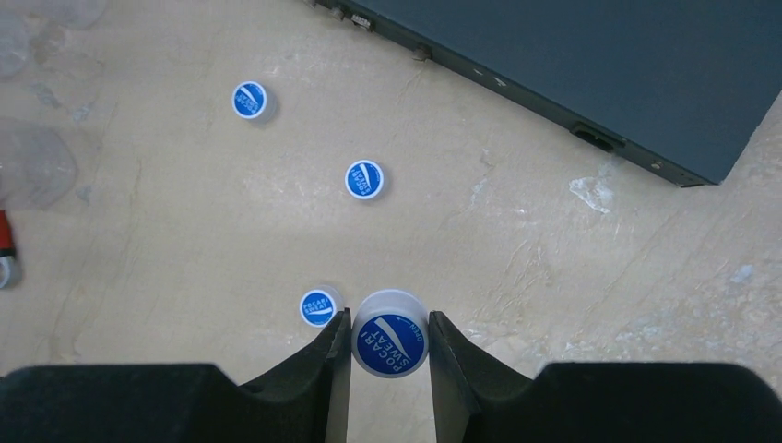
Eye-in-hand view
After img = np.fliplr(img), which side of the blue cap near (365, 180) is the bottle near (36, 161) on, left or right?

right

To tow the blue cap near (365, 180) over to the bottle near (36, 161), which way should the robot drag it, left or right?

left

